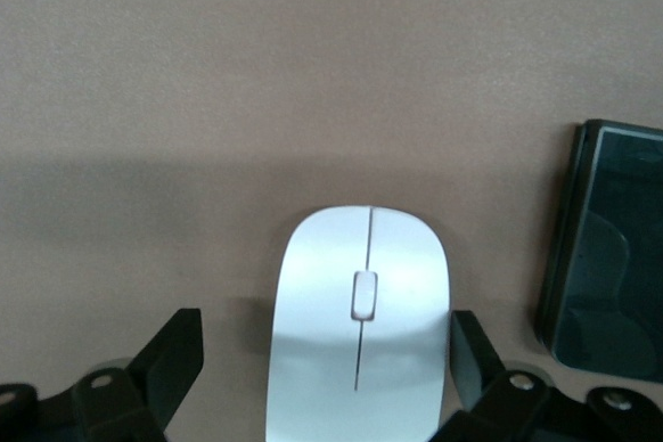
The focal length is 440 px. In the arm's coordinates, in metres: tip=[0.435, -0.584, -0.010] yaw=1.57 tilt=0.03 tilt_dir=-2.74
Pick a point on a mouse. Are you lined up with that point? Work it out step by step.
Mouse: at (362, 317)
Where the gripper would land: (326, 343)
Gap right in the picture ≈ 0.013 m
Gap up in the picture ≈ 0.020 m
Picture right, in the arm's axes = (cos(yaw), sin(yaw)) = (cos(1.57), sin(1.57)) = (0.001, 1.000)
Picture up, in the arm's axes = (-sin(yaw), cos(yaw)) = (-1.000, 0.001)
Move = gap right × picture right + gap up × picture up = 0.013 × (0.001, 1.000) + 0.020 × (-1.000, 0.001) = (-0.020, 0.013) m
New position = tip + move = (0.435, -0.584) + (-0.020, 0.013) = (0.415, -0.571) m
Distance to move = √((-0.020)² + 0.013²) = 0.024 m
Lined up (within 0.02 m)? 0.024 ≥ 0.02, so no
